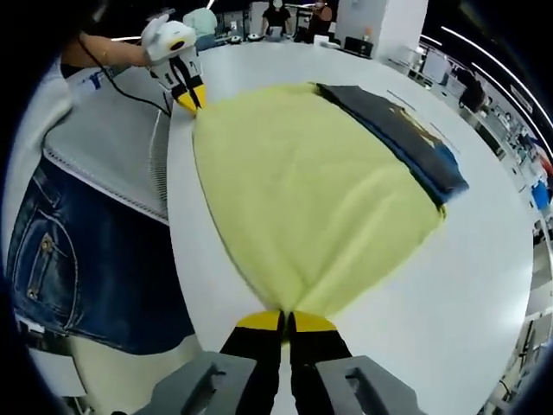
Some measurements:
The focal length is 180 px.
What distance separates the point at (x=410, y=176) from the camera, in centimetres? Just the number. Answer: 19.1
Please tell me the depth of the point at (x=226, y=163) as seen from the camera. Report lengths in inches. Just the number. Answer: 7.4
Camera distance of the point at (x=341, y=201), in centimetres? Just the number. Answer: 16.8
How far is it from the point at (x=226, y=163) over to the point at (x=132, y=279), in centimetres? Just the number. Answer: 16.4
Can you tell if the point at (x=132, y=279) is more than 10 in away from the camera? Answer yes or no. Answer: No
